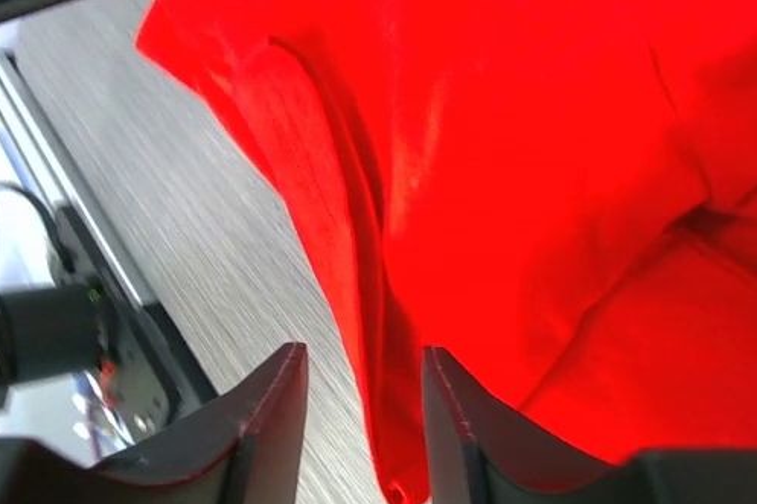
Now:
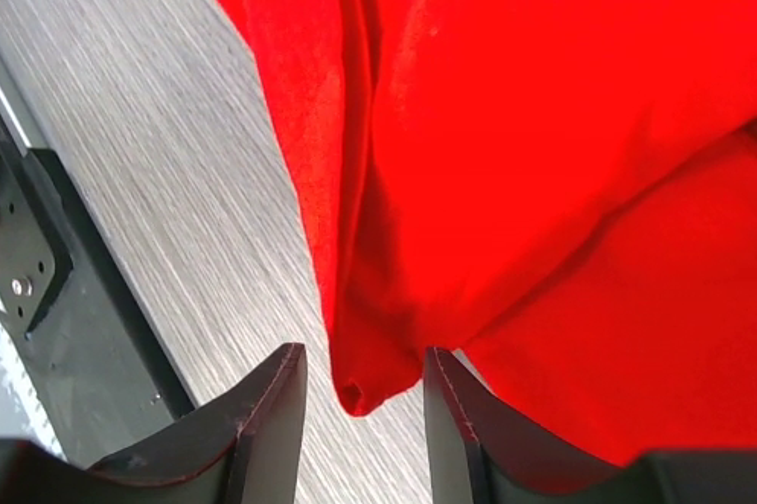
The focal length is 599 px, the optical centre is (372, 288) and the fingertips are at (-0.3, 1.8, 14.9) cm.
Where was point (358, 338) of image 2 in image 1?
[398, 442]
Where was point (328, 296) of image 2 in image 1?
[365, 396]
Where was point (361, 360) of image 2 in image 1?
[402, 466]
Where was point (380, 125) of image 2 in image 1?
[388, 256]
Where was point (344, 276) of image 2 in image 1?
[378, 380]
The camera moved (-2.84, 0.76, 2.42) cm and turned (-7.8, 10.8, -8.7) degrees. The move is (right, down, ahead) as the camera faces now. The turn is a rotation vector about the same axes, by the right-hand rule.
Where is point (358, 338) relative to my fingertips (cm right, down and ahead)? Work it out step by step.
In image 1: (398, 442)
Lens distortion: small
Without the rotation = (398, 442) rotated by (7.8, -10.8, 8.7) degrees = (268, 353)
Shift in x = 268 - 358 = -90 px
Pixels from centre = 268 - 372 = -104 px
Depth = (focal length * move right - pixels from centre * move ahead) / shift = (599 * (-2.84) - (-104) * 2.42) / (-90) = (-1701.16 - (-251.68)) / (-90) = -1449.48 / (-90) = 16.1 cm
Right of the camera = (x - centre x) * depth / focal length = (358 - 372) * 16.1 / 599 = -0.4 cm
Down from the camera = (y - centre y) * depth / focal length = (338 - 288) * 16.1 / 599 = 1.3 cm
Offset = (right, down, depth) - fingertips = (-0.4, 1.3, 16.1) - (-0.3, 1.8, 14.9) = (-0.1, -0.5, 1.2) cm
Is that point where the fingertips would close? maybe
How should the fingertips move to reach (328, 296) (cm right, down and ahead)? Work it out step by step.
In image 1: (365, 396)
Lens distortion: small
Without the rotation = (365, 396) rotated by (7.8, -10.8, 8.7) degrees = (241, 304)
Shift in x = 241 - 328 = -87 px
Pixels from centre = 241 - 372 = -131 px
Depth = (focal length * move right - pixels from centre * move ahead) / shift = (599 * (-2.84) - (-131) * 2.42) / (-87) = (-1701.16 - (-317.02)) / (-87) = -1384.14 / (-87) = 15.9 cm
Right of the camera = (x - centre x) * depth / focal length = (328 - 372) * 15.9 / 599 = -1.2 cm
Down from the camera = (y - centre y) * depth / focal length = (296 - 288) * 15.9 / 599 = 0.2 cm
Offset = (right, down, depth) - fingertips = (-1.2, 0.2, 15.9) - (-0.3, 1.8, 14.9) = (-0.9, -1.6, 1.0) cm
Is that point where the fingertips would close? no
